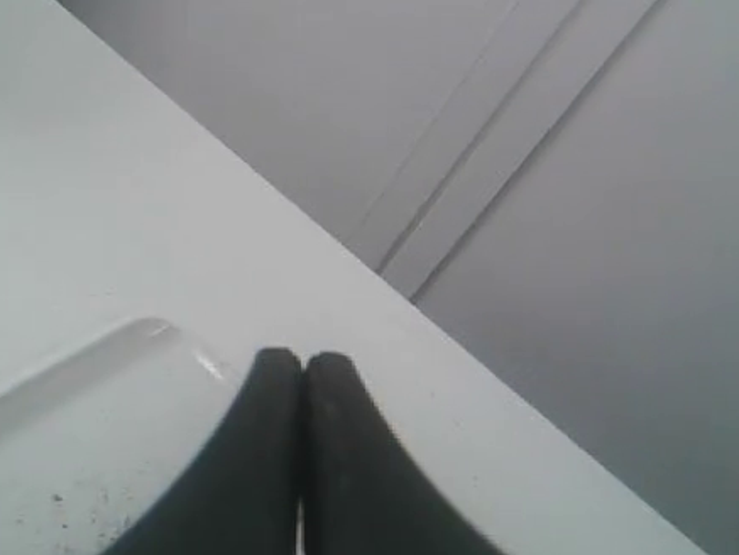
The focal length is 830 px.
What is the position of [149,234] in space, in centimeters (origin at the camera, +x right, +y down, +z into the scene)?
(-15.5, -3.0, 58.0)

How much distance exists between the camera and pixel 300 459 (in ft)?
0.318

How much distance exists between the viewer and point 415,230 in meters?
1.195

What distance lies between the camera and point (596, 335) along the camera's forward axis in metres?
1.129

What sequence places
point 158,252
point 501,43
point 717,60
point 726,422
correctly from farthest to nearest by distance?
point 726,422 > point 501,43 > point 717,60 > point 158,252

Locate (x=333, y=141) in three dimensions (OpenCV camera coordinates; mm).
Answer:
(-51, -197, 1192)

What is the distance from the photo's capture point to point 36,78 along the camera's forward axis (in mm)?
627

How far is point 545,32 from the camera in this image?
3.273 ft

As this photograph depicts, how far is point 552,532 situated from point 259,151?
816 millimetres

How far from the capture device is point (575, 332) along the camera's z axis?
114.2cm

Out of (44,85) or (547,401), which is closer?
(44,85)

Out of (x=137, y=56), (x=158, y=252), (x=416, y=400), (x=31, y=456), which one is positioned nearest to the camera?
(x=31, y=456)

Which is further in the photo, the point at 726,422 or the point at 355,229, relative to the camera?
the point at 355,229

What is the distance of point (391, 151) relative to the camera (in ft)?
3.796

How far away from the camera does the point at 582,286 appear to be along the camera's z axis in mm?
1111

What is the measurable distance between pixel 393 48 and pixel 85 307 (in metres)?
0.699

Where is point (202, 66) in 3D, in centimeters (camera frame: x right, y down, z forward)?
(-25.7, -32.4, 124.7)

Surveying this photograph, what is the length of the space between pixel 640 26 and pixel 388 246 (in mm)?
455

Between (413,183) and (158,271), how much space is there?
0.648 m

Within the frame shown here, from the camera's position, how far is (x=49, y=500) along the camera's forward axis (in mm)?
421

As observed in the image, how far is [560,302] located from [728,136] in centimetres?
29.7

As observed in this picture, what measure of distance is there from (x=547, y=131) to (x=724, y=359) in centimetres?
34.6
